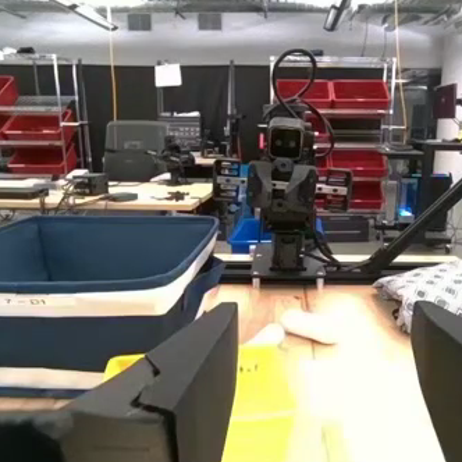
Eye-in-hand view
### How far away is the yellow basket seen at x=263, y=415 from the hand's fingertips? Answer in a sentence.
Measured at the fingertips, my distance to the yellow basket seen at x=263, y=415 is 24.7 centimeters.

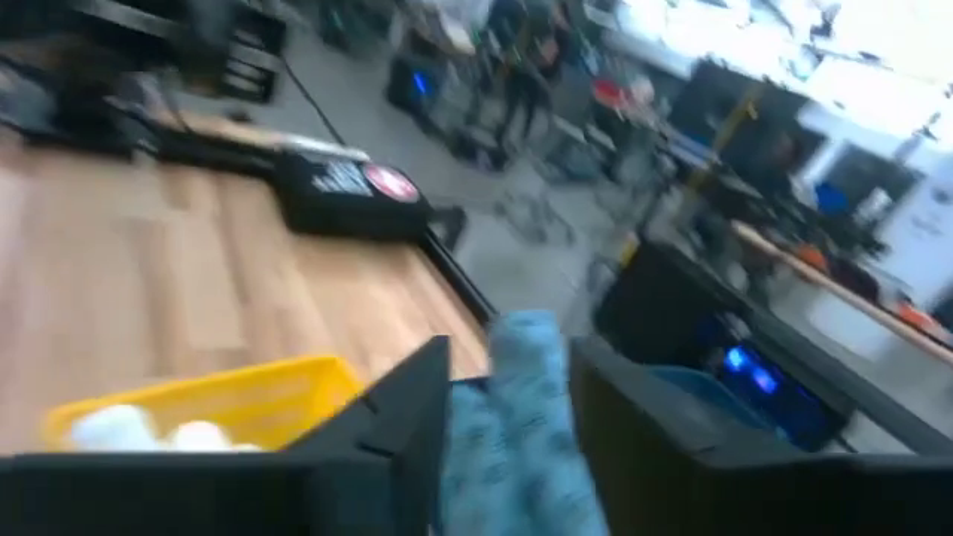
### How far away is the yellow basket seen at x=270, y=401 from the hand's fingertips? Answer in a sentence.
Measured at the fingertips, my distance to the yellow basket seen at x=270, y=401 is 25.0 centimeters.

